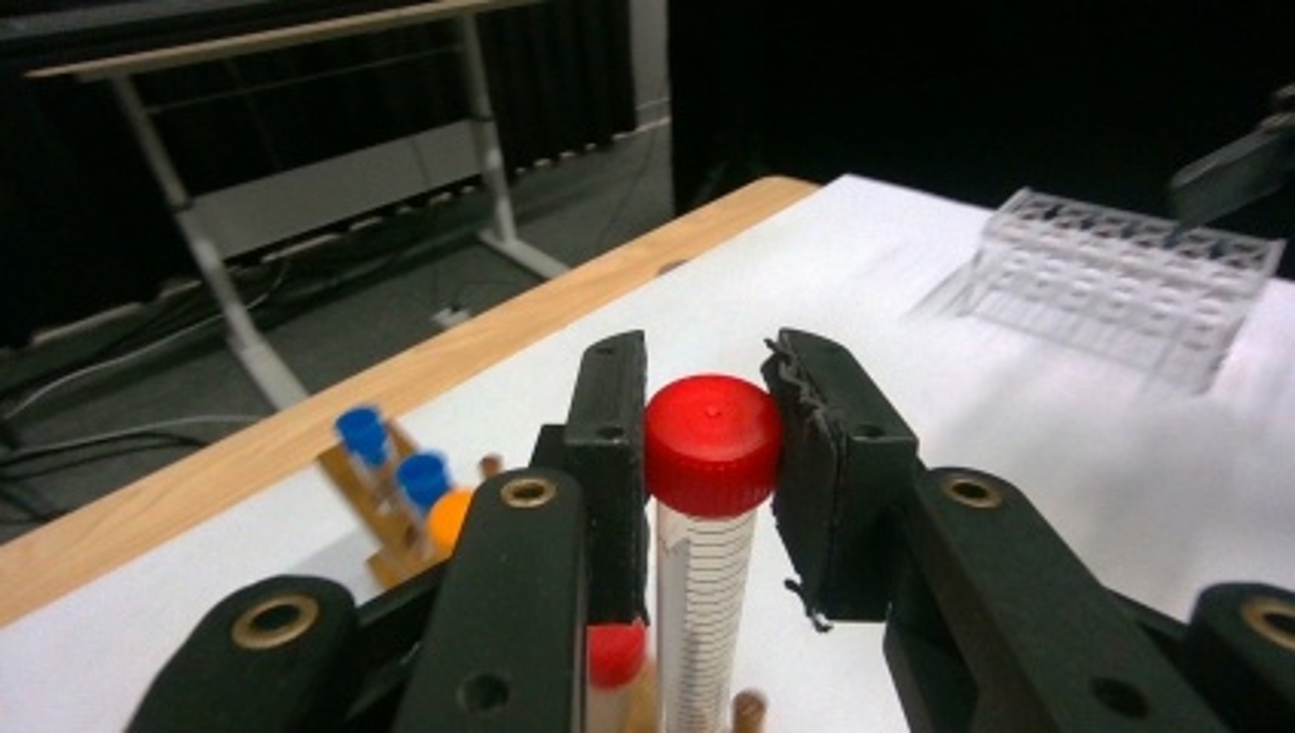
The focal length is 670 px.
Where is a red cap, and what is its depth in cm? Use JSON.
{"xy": [713, 441], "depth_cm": 8.6}
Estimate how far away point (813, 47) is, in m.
1.321
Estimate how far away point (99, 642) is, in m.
0.310
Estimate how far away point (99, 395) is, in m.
1.532
